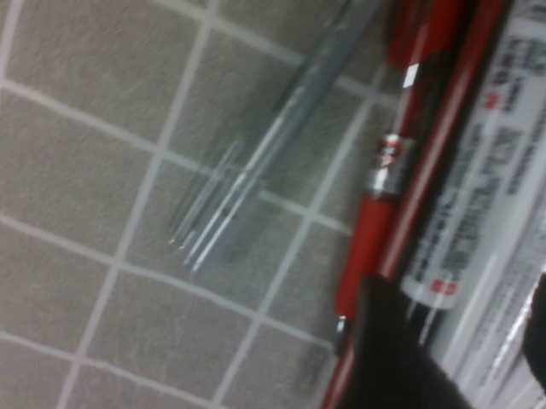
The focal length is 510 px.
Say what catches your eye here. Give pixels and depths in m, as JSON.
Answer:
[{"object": "red pen", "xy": [374, 204], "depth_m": 0.146}, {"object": "printed white barrel", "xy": [483, 179], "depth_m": 0.132}]

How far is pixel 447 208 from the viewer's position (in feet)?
0.445

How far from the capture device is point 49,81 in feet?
0.495

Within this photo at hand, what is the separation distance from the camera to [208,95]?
0.151 meters

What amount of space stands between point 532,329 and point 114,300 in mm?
126

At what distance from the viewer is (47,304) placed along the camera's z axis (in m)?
0.177

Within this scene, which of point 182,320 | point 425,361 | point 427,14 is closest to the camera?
point 425,361

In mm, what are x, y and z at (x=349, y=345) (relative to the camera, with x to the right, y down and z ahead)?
(25, 41, 155)

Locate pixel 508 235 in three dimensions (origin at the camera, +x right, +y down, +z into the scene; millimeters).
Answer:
(63, 7, 134)

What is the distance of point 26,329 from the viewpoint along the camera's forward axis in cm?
18.1

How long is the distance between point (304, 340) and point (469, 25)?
11.0 cm

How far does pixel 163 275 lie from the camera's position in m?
0.172

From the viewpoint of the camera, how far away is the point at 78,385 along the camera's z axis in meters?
0.188

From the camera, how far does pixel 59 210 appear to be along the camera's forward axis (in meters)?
0.165

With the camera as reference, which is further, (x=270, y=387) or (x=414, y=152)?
(x=270, y=387)

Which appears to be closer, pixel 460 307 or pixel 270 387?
pixel 460 307

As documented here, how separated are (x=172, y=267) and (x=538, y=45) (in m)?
0.121
